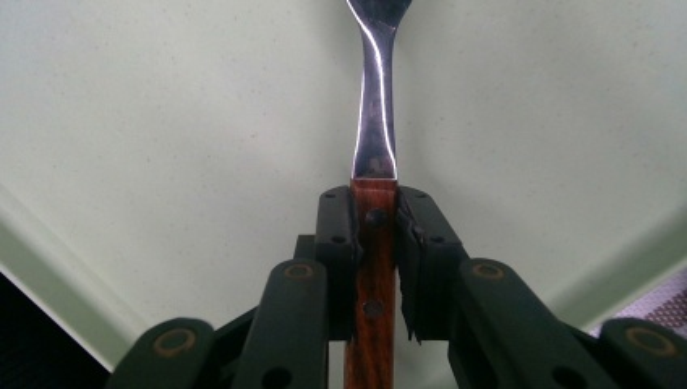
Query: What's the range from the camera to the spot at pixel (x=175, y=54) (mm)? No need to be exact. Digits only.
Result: 126
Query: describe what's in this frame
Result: A black two-finger gripper holds a metal utensil by its wood-look handle over a pale tray, with the utensil's head cut off at the top of the frame.
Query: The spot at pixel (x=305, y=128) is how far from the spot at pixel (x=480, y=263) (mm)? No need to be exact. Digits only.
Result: 78
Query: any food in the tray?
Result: No, there's no food visible in the tray.
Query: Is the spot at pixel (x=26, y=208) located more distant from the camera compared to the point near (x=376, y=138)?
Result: Yes.
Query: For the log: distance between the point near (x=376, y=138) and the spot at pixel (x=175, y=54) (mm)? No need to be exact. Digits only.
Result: 84
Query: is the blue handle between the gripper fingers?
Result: Yes, but it's reddish-brown, not blue.
